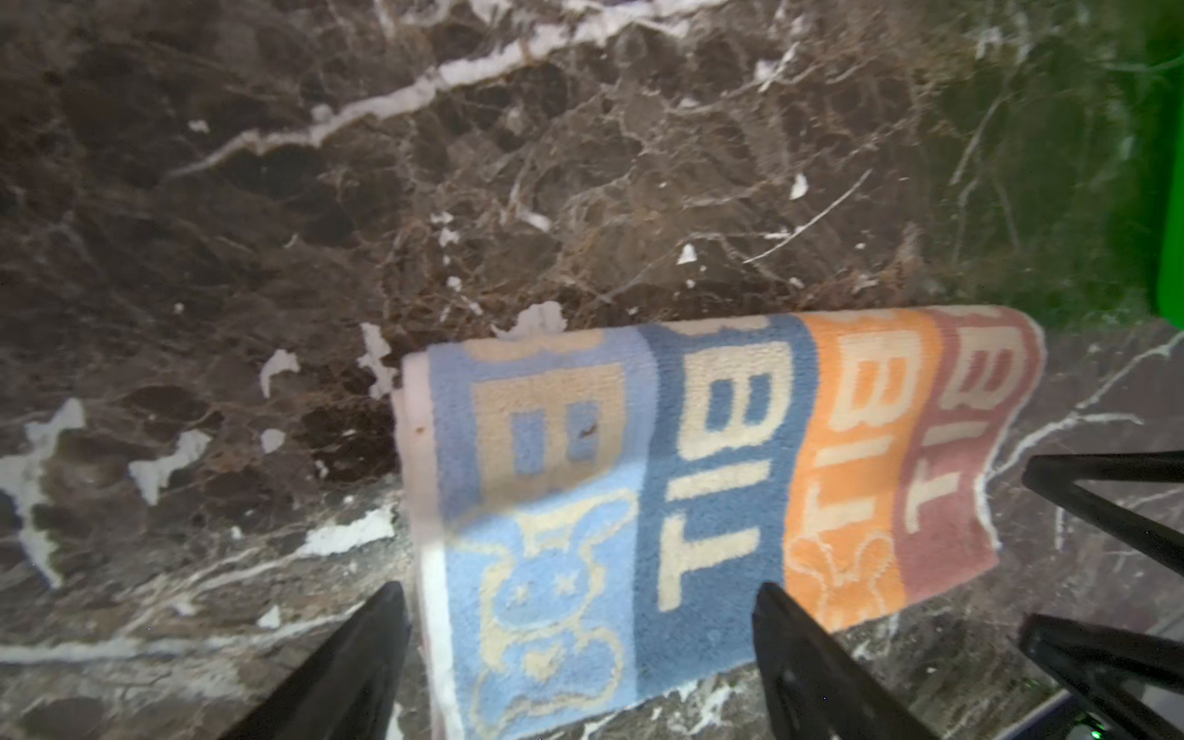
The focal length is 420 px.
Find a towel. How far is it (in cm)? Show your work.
Pixel: (705, 480)
Opposite edges: (713, 319), (744, 662)
Apparent size = sqrt((744 - 713)^2 + (662 - 319)^2) = 344 px
Physical size ≈ 12.0 cm
Distance = focal length * physical size / apparent size = 420 * 12.0 / 344 = 14.7 cm
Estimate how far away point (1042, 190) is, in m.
0.199
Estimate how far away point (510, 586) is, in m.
0.121
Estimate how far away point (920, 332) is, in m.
0.154
